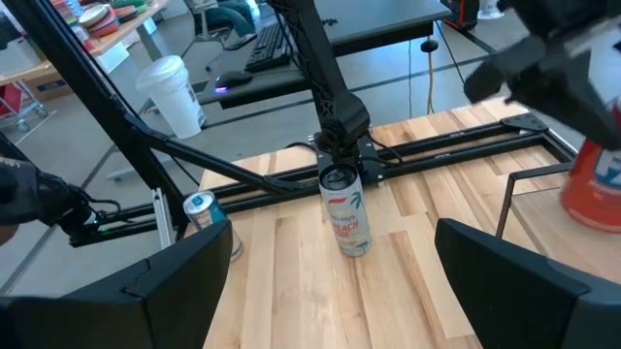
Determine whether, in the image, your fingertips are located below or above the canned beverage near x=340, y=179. below
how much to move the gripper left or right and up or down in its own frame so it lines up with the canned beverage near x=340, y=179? 3.3 centimeters to the right and 9.8 centimeters down
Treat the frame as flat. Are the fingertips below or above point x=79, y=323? above
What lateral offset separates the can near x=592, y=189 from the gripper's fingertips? 21.8 centimeters to the right
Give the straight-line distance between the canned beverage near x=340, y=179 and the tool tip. 31.7 centimeters
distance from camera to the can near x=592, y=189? 24.9 centimeters
